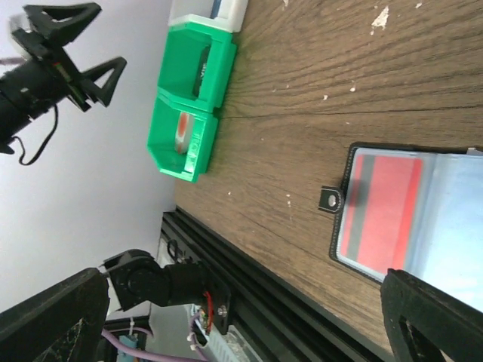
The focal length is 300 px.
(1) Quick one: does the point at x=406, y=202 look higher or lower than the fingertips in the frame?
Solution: higher
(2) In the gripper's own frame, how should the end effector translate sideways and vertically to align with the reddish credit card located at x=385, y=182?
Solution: right 10.5 cm, then down 2.2 cm
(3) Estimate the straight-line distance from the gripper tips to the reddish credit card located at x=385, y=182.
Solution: roughly 16.6 cm
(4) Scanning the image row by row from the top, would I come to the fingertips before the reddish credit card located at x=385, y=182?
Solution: no
